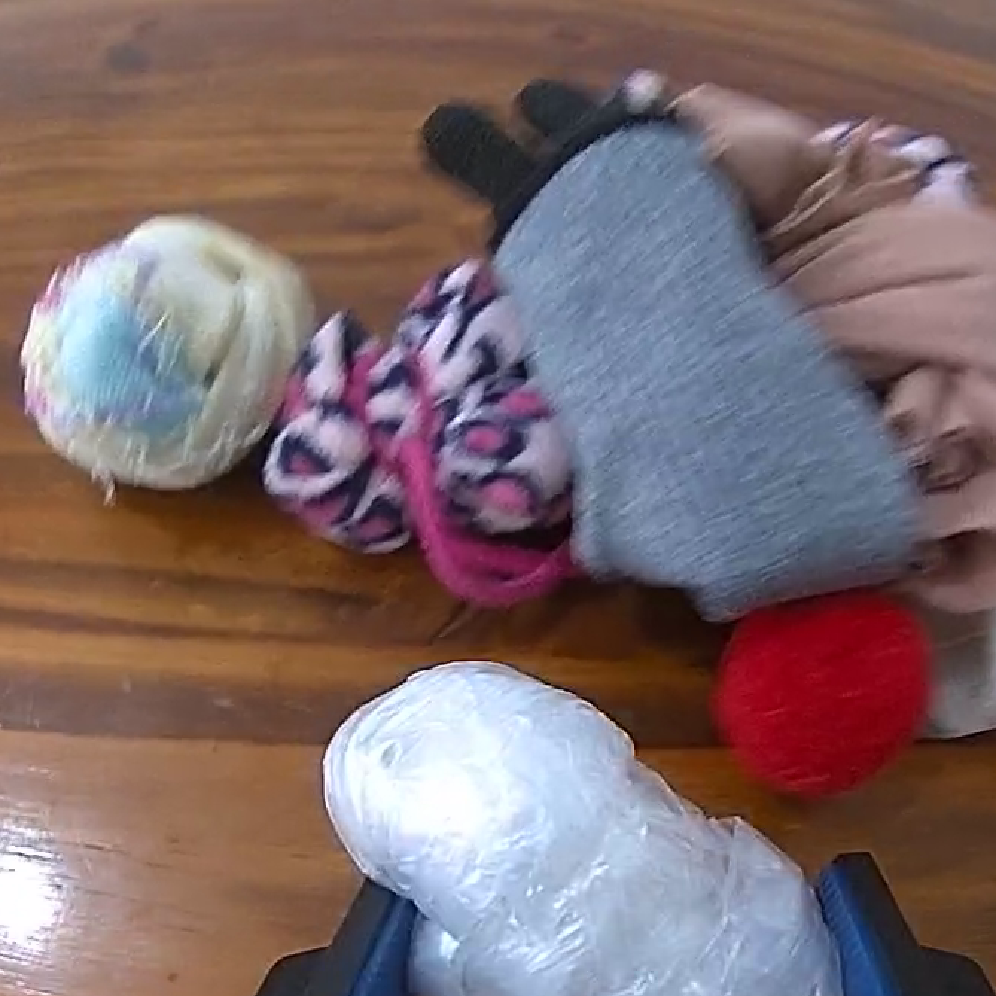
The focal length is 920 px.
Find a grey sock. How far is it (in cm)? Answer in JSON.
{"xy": [739, 466], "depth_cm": 14.4}
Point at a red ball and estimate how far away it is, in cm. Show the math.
Pixel: (821, 688)
Edges: (713, 718), (928, 675)
Span in the image = √((928 - 713)² + (718 - 675)²) = 219 px
True span ≈ 4.0 cm
Depth = focal length × true span / span in the image = 920 × 4.0 / 219 = 16.8 cm
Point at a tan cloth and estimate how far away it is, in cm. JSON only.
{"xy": [920, 285], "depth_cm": 15.5}
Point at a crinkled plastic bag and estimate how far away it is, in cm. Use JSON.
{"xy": [630, 956], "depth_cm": 9.5}
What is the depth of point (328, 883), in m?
0.160
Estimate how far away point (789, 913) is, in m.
0.103
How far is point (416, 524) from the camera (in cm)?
18.3
